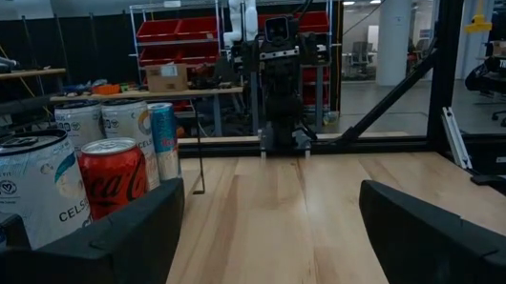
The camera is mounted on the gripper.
> Tell me the gap between the fingertips and the red can at (113, 162). (Unit: millimetres) Roughly is fine. Just the number.
236
> How much do the fingers need to go left or right to get in line with the silver-and-blue can at (159, 110)? (Unit: millimetres) Roughly is fine. Just the number. Use signs: + is right.
-150
> The silver-and-blue can at (159, 110) — how far ahead of the fingertips along the approach axis? (Unit: millimetres) Roughly is fine. Just the number.
357
> Approach-axis distance from fingertips to the silver can at (28, 160), please. (Unit: millimetres) Roughly is fine. Just the number.
93
